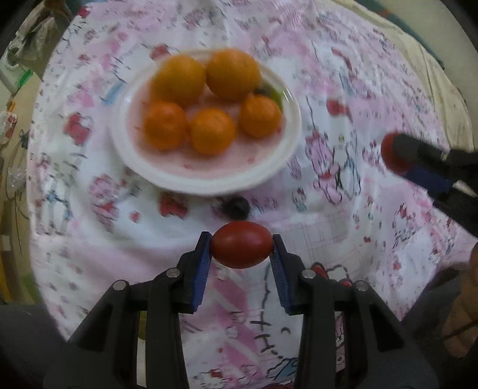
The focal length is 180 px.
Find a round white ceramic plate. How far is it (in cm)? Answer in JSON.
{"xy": [249, 162], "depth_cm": 17.0}
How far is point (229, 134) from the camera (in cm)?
15.6
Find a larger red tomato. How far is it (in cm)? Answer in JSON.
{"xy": [239, 245], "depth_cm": 10.1}
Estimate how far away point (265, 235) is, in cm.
10.8
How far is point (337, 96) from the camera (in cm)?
20.5
